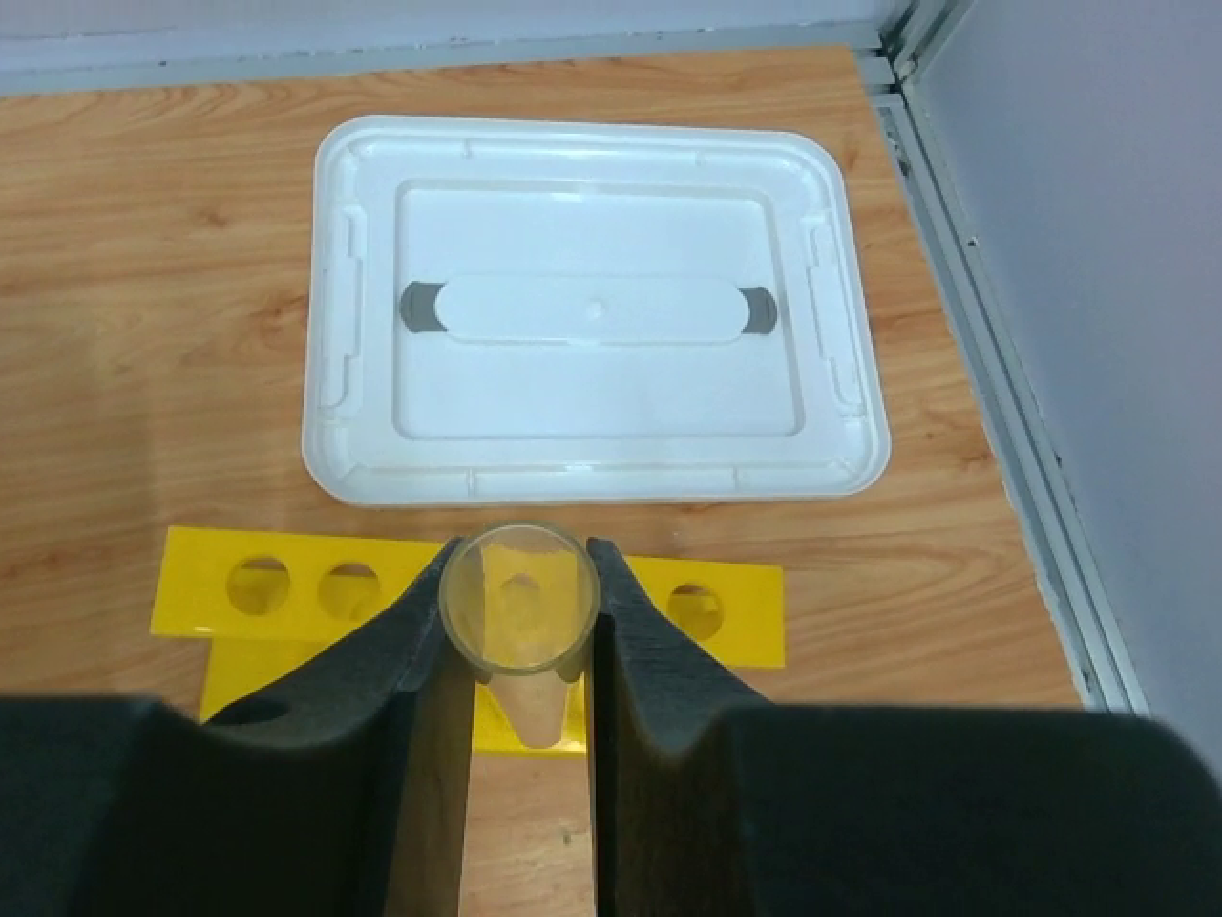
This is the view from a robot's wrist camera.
Give your best guess for how wide the white lid is. Measure in centimetres. Reply in plain English.
I'd put it at 29.7 cm.

